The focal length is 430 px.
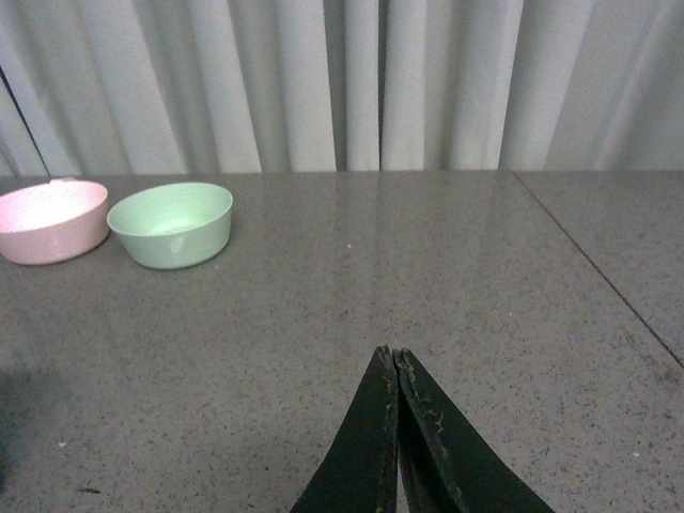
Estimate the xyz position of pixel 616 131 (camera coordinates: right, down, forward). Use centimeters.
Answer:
(40.4, -19.1, 62.2)

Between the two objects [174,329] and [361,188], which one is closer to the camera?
[174,329]

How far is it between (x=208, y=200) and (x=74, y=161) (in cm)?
32.5

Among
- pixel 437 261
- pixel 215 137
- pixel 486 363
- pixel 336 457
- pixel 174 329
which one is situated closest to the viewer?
pixel 336 457

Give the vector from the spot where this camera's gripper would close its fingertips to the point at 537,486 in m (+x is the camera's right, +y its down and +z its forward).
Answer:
(0.098, 0.100, 0.128)

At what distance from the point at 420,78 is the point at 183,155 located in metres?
0.367

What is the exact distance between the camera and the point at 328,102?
0.590 meters

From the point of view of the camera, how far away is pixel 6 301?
0.370 meters

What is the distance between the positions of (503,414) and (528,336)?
0.271 ft

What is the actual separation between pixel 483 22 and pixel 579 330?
400mm

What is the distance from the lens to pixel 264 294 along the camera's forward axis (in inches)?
14.79

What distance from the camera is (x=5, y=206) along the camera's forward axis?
1.484 feet

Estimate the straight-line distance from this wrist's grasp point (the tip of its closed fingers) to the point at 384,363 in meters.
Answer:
0.011

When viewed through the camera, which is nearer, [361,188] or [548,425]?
[548,425]

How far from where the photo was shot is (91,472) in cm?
23.9

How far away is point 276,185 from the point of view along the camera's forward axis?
58.4cm

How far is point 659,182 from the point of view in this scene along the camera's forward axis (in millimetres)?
584

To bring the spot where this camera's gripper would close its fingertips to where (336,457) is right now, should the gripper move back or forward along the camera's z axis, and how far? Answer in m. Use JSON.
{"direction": "back", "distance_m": 0.036}

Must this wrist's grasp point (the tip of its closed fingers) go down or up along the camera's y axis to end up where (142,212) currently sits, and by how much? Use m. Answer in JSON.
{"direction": "up", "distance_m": 0.076}

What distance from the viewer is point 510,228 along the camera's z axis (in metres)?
0.476

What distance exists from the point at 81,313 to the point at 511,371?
1.131ft

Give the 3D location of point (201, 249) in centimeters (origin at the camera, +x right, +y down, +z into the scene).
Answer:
(-13.4, -1.1, 40.4)

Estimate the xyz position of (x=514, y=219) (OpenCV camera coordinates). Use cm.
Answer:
(20.0, -4.9, 49.4)

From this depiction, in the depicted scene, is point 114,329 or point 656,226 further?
point 656,226

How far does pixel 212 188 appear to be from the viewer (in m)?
0.468

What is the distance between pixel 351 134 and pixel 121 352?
1.406ft

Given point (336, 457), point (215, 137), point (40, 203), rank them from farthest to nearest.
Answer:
point (215, 137), point (40, 203), point (336, 457)
